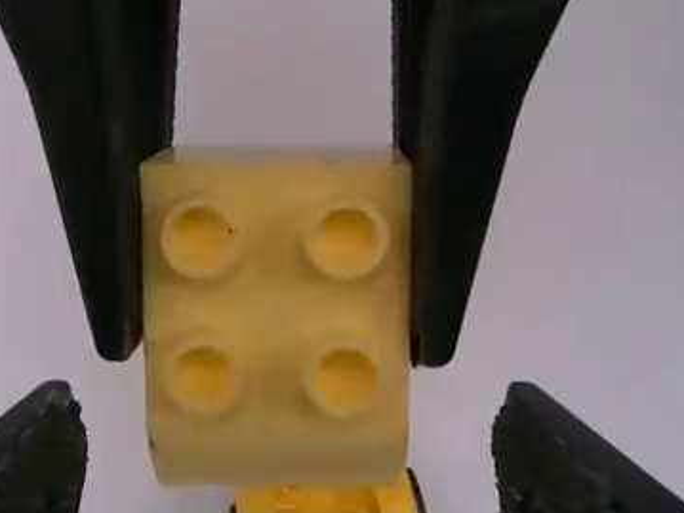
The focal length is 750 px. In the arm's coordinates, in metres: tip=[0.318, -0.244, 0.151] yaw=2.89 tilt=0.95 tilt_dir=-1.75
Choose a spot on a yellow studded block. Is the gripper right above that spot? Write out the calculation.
Yellow studded block: at (279, 328)
Spot straight below the gripper: (285, 424)
Gap right in the image ≈ 0.001 m
Gap up in the image ≈ 0.008 m
Image right, in the arm's axes = (cos(yaw), sin(yaw)) = (cos(2.89), sin(2.89)) = (-0.969, 0.249)
Image up, in the arm's axes = (-sin(yaw), cos(yaw)) = (-0.249, -0.969)
Move = gap right × image right + gap up × image up = 0.001 × (-0.969, 0.249) + 0.008 × (-0.249, -0.969) = (-0.003, -0.008) m
Target = tip + move = (0.318, -0.244) + (-0.003, -0.008) = (0.315, -0.252) m
Length of the move = √((-0.003)² + (-0.008)²) = 0.009 m
Lined up (within 0.02 m)? 0.009 < 0.02, so yes
